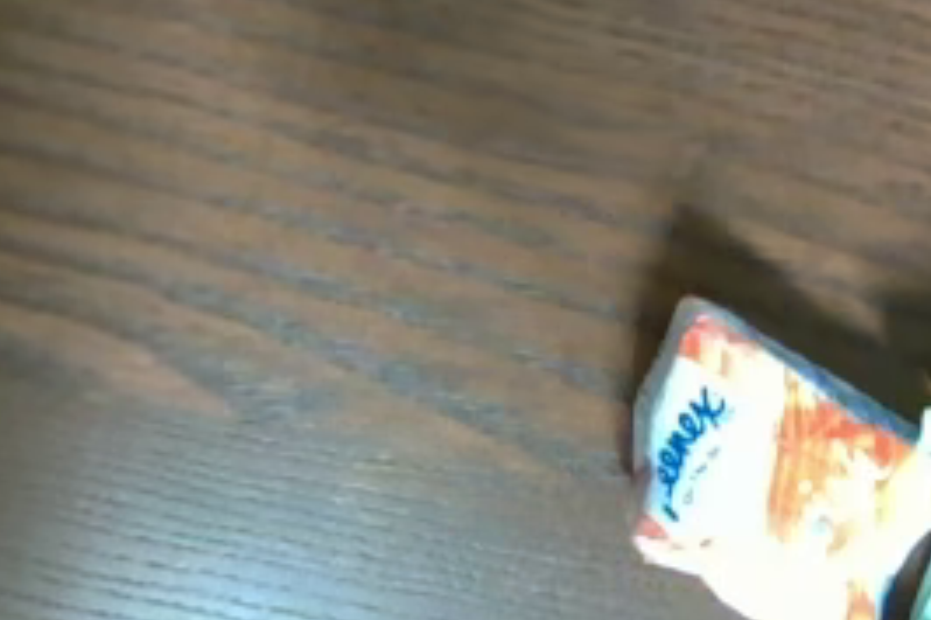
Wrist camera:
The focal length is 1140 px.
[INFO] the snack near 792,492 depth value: 216 millimetres
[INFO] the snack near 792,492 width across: 57 millimetres
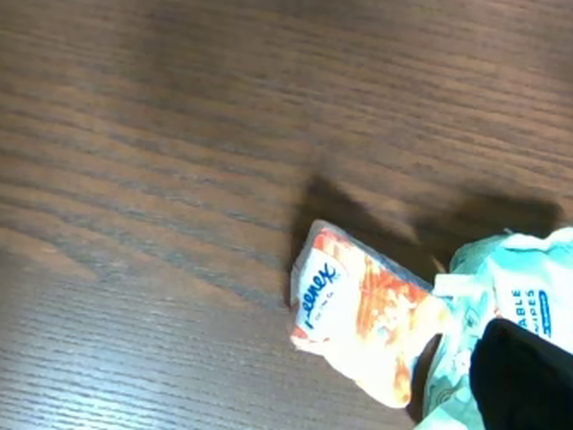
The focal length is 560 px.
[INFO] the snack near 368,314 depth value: 215 millimetres
